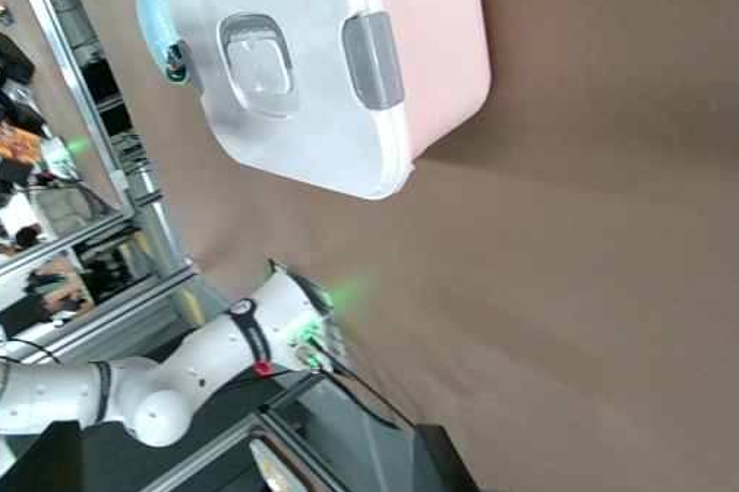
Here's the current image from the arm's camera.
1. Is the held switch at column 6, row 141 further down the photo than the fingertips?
No.
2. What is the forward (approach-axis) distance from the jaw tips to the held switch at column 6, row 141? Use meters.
Something like 0.297 m.
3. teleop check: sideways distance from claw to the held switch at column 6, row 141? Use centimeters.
21.1 cm left, approximately.
